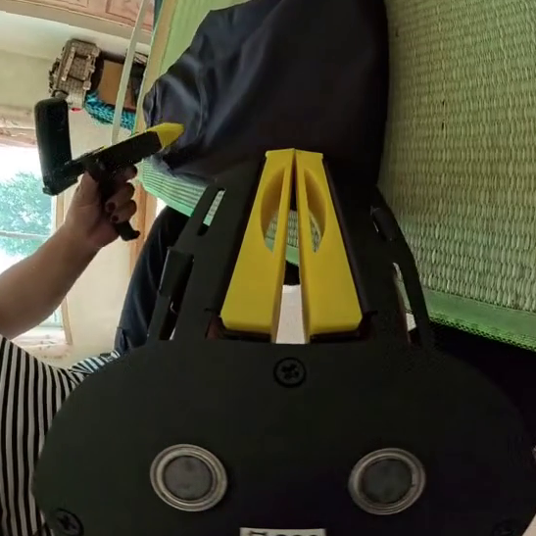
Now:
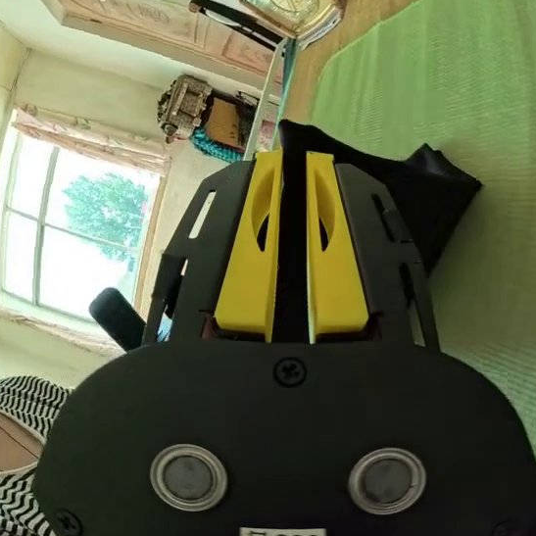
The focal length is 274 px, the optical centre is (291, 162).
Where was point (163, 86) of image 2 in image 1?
[52, 55]
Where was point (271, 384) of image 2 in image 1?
on the gripper
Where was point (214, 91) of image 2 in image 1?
[102, 53]
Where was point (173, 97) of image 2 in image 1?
[62, 63]
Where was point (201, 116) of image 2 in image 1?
[90, 79]
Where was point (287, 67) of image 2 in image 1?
[157, 8]
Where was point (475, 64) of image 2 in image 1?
out of view
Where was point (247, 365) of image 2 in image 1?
on the gripper
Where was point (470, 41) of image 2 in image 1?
out of view
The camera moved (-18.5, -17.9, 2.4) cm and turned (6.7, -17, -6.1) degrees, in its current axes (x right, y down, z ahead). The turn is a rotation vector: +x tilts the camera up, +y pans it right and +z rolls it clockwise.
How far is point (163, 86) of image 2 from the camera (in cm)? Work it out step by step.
Match in image 1: (52, 55)
Lens distortion: too large to triangulate
Depth by eye ~ 281.8 cm
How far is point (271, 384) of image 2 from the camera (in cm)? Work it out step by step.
Match in image 1: it moves with the camera, so can't triangulate
Depth by eye ~ 4.2 cm
